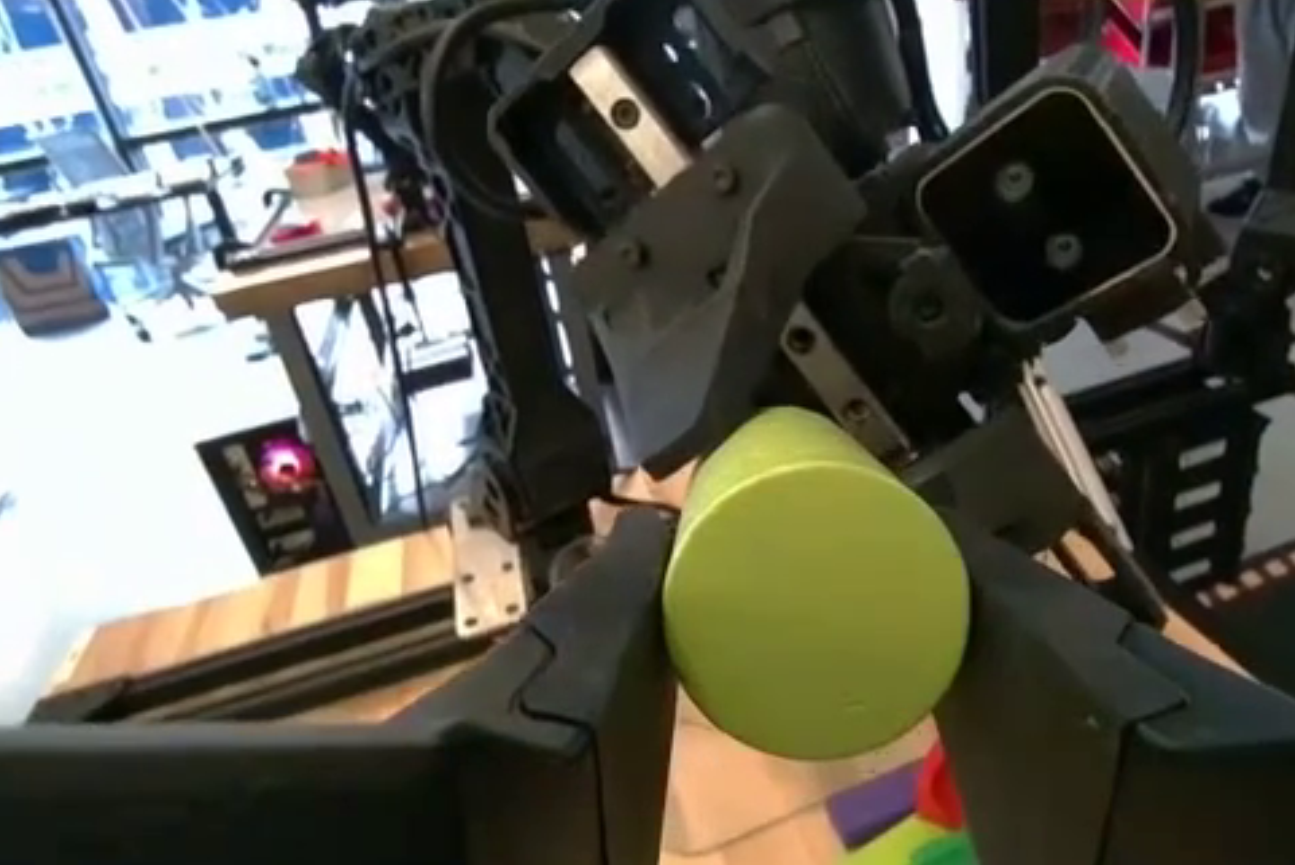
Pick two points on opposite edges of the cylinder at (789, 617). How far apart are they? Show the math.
True size: about 2.9 cm
Edge pixels: (704, 712), (908, 486)
Size in pixels = sqrt((908 - 704)^2 + (712 - 486)^2) = 304 px
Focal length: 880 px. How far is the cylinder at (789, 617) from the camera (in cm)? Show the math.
Distance = focal length * true size / size in pixels = 880 * 2.9 / 304 = 8.4 cm
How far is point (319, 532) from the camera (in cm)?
201.3
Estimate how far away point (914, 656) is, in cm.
8.2
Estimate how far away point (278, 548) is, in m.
2.020
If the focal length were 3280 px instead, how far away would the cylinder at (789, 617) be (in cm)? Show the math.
Distance = focal length * true size / size in pixels = 3280 * 2.9 / 304 = 31.3 cm
